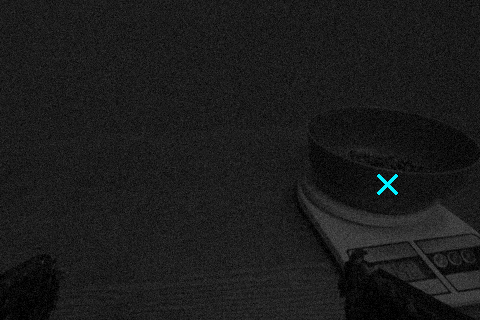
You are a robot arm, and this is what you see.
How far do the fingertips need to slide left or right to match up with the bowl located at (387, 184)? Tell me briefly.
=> Close to 17.1 centimetres to the right.
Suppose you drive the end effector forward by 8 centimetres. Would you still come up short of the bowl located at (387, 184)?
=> yes
